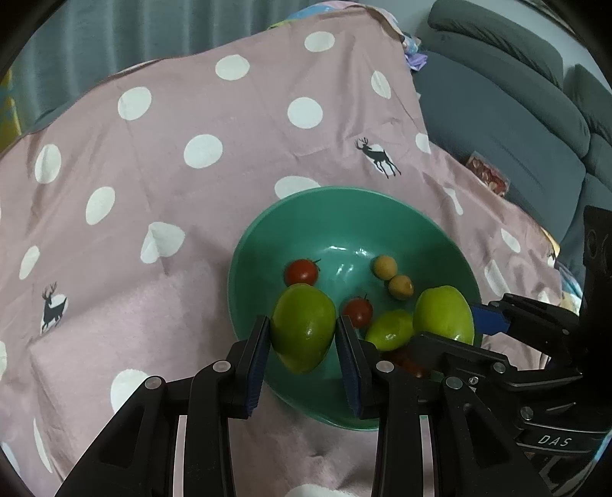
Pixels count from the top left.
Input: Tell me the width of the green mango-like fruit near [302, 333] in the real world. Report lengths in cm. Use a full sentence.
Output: Measured across, the green mango-like fruit near [302, 333] comes to 3.2 centimeters.
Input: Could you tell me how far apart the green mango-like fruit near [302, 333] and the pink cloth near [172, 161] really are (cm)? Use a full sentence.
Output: distance from the green mango-like fruit near [302, 333] to the pink cloth is roughly 37.5 centimeters
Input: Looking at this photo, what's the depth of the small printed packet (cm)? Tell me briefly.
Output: The depth of the small printed packet is 40.4 centimeters.
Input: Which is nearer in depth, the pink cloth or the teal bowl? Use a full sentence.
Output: In the depth comparison of the pink cloth and the teal bowl, the closer one is the teal bowl.
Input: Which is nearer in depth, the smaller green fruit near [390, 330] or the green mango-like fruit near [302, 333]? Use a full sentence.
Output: Of the smaller green fruit near [390, 330] and the green mango-like fruit near [302, 333], the shallower in depth is the green mango-like fruit.
